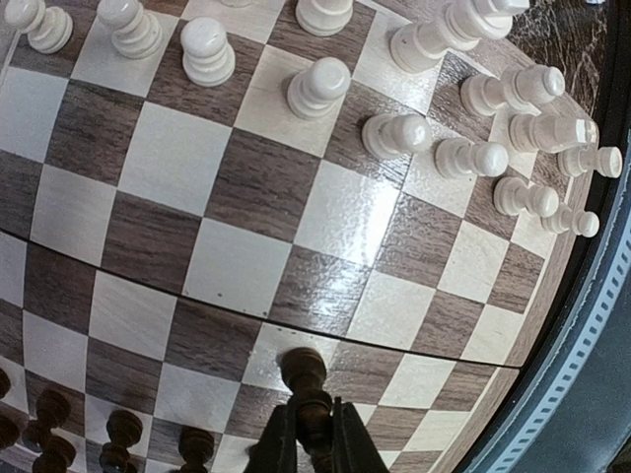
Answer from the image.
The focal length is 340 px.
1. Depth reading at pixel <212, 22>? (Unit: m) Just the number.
0.069
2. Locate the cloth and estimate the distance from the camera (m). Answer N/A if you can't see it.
N/A
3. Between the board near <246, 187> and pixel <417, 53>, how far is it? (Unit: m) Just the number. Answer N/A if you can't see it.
0.071
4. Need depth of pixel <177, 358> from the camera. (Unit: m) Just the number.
0.113
